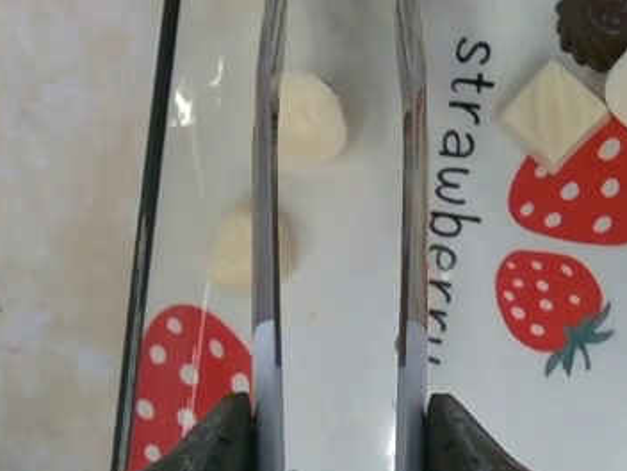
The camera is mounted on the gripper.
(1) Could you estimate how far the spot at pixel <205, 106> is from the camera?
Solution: About 27.8 cm.
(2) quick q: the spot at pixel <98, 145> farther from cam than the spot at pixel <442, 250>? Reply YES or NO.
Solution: YES.
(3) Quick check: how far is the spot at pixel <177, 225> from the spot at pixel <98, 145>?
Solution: About 4.7 cm.
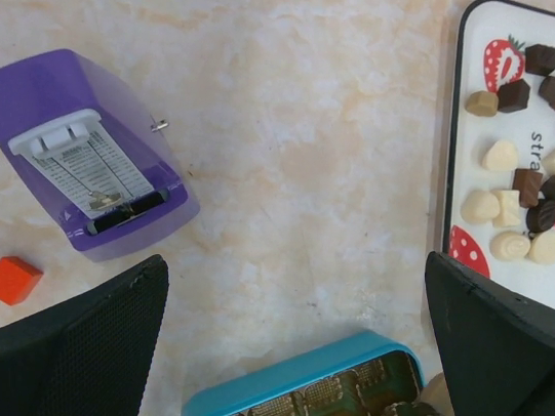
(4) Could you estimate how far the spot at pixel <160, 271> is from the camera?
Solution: About 14.2 cm.
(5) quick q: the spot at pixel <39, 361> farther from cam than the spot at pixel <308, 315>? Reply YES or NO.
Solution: NO.
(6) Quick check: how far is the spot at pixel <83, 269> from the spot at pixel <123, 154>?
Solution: About 16.5 cm.
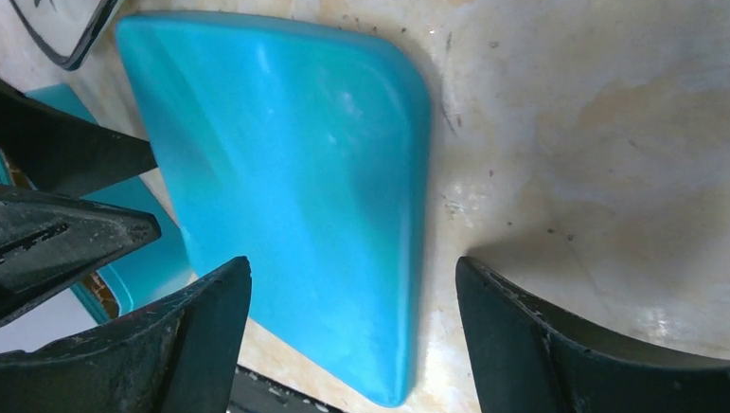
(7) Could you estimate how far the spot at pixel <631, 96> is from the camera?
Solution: About 9.4 cm.
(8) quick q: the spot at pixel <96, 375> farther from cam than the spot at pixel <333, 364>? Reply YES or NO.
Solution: NO.
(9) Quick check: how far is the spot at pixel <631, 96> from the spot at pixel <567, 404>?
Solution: About 7.0 cm.
